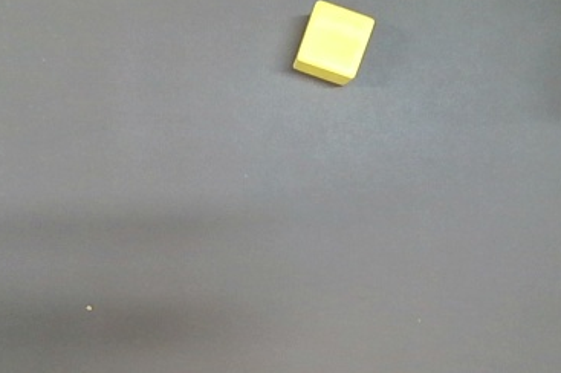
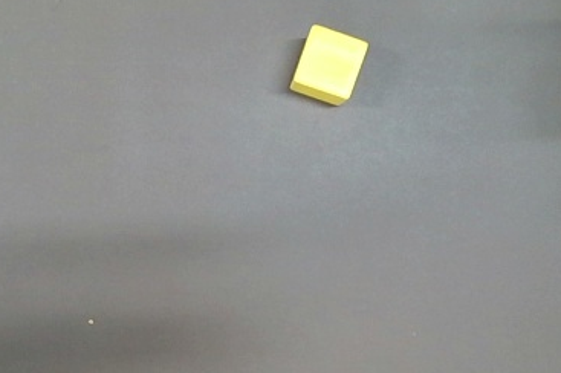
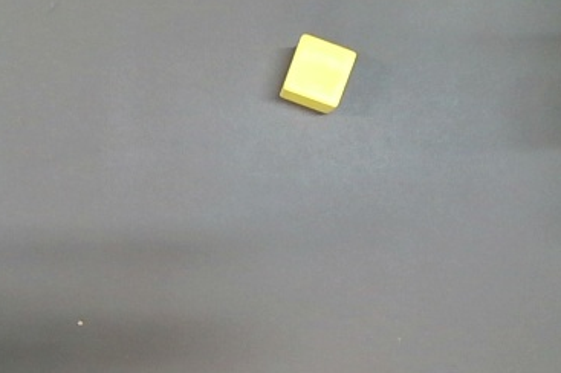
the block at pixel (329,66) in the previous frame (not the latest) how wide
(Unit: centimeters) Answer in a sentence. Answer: The real width of the block at pixel (329,66) in the previous frame (not the latest) is roughly 5.3 centimeters.
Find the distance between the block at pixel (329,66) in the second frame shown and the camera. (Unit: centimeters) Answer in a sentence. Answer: The camera is separated from the block at pixel (329,66) in the second frame shown by 49.7 centimeters.
